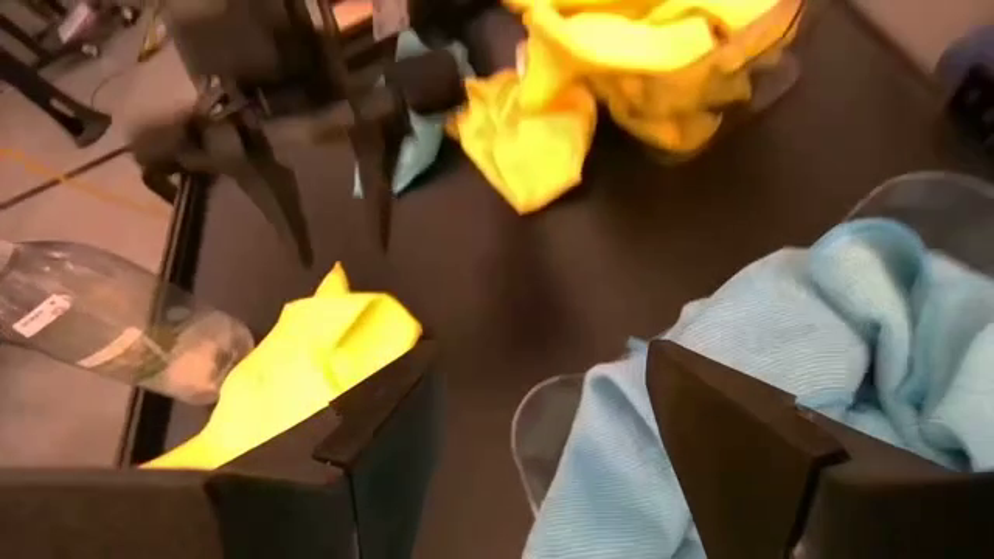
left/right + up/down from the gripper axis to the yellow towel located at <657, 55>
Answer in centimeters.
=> right 9.2, up 8.5
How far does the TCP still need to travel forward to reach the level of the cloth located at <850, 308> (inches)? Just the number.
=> 3.2
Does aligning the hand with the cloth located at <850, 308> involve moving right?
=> Yes
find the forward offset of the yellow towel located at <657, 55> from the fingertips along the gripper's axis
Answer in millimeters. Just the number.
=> 267
